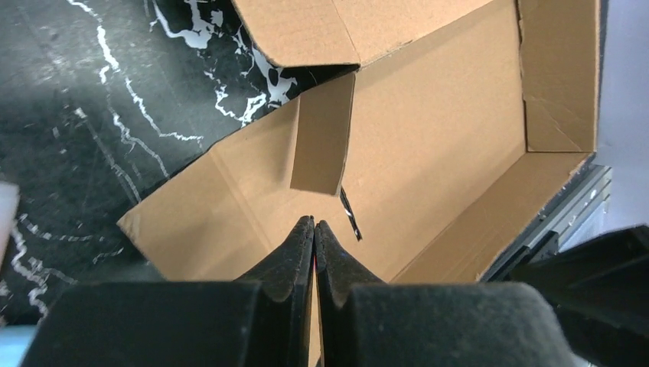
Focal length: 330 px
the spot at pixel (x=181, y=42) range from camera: 161 millimeters
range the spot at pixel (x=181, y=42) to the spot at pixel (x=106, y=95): 43 millimeters
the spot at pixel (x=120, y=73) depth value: 150 millimeters
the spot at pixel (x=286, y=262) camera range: 92 millimeters
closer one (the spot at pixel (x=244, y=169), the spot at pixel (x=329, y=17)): The spot at pixel (x=329, y=17)
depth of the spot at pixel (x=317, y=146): 180 millimeters
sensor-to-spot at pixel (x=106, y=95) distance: 148 millimeters
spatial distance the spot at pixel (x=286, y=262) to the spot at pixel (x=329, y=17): 102 millimeters
